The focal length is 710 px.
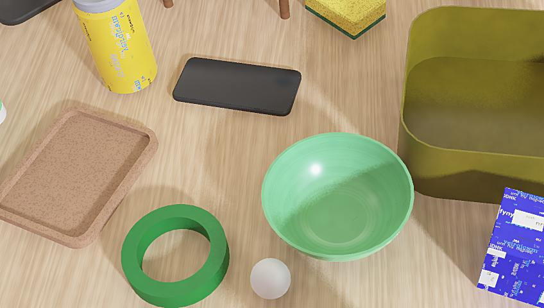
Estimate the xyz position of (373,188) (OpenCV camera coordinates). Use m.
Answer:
(0.108, 0.037, 0.758)

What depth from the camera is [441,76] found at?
33.89 inches

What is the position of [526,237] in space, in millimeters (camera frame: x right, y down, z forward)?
(227, 74, 635)

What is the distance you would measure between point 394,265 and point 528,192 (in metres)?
0.155

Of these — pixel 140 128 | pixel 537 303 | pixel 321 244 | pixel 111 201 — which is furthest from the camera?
pixel 140 128

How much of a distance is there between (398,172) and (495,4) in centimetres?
33.8

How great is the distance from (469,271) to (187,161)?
13.11 inches

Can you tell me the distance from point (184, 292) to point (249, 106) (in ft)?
0.846

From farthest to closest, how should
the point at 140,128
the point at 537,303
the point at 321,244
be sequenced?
the point at 140,128 > the point at 321,244 > the point at 537,303

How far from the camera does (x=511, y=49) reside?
2.793 feet

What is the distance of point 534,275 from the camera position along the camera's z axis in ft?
2.086

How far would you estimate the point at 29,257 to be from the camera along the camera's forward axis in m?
0.760

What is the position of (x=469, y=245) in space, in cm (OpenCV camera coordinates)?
(20.0, 9.3, 72.1)

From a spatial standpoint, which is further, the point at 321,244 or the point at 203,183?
the point at 203,183

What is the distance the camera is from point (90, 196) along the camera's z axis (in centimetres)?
79.9

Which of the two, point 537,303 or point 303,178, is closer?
point 537,303

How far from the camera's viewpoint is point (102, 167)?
0.822m

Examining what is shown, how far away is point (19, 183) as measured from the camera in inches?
32.28

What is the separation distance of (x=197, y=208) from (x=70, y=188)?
161 mm

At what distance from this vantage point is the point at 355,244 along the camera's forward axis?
0.728 metres

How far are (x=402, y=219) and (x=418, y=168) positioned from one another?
2.58 inches

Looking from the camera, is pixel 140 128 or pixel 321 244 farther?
pixel 140 128

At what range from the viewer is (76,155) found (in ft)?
2.747
